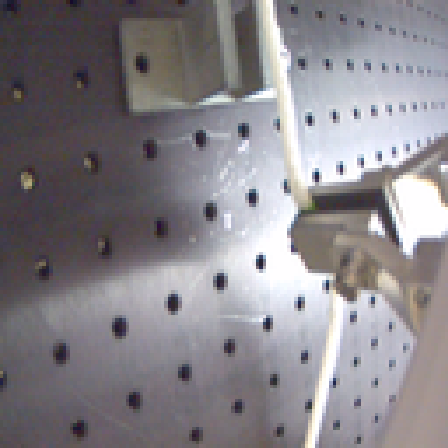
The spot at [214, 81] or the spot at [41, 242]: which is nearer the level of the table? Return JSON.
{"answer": "spot at [41, 242]"}
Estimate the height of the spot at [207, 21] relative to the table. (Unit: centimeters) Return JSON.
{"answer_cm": 2.2}
